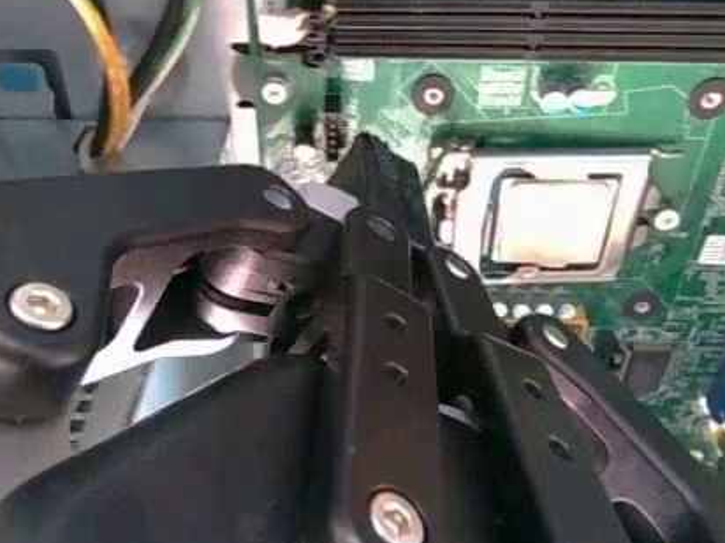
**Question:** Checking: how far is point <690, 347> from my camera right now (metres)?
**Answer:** Around 0.250 metres

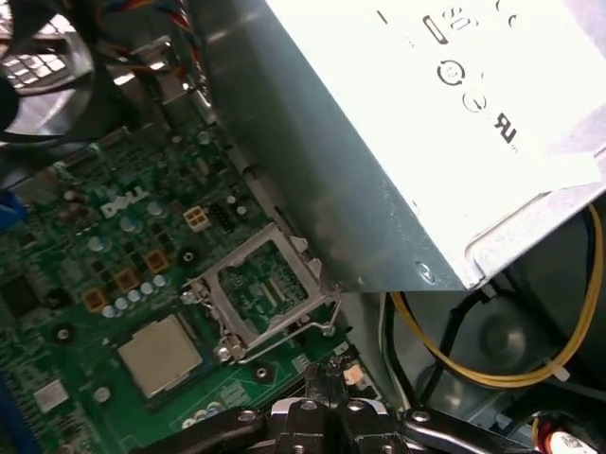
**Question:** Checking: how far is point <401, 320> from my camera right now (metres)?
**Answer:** Around 0.226 metres

